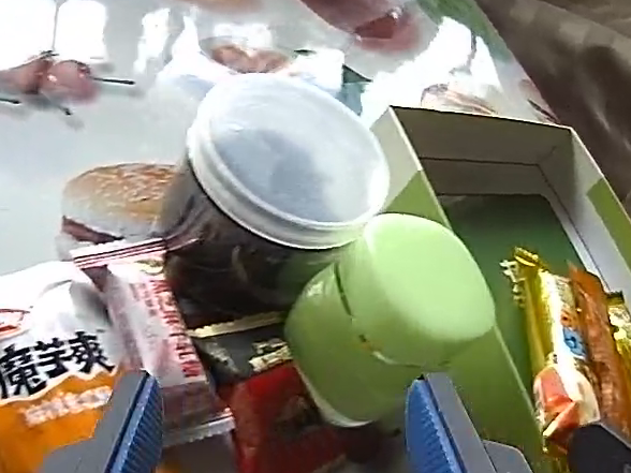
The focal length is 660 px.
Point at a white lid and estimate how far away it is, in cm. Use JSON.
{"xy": [280, 152], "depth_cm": 21.3}
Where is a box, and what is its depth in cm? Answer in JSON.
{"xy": [500, 181], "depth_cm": 35.7}
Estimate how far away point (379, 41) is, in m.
0.407
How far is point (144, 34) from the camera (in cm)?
31.7
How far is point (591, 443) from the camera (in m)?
0.166
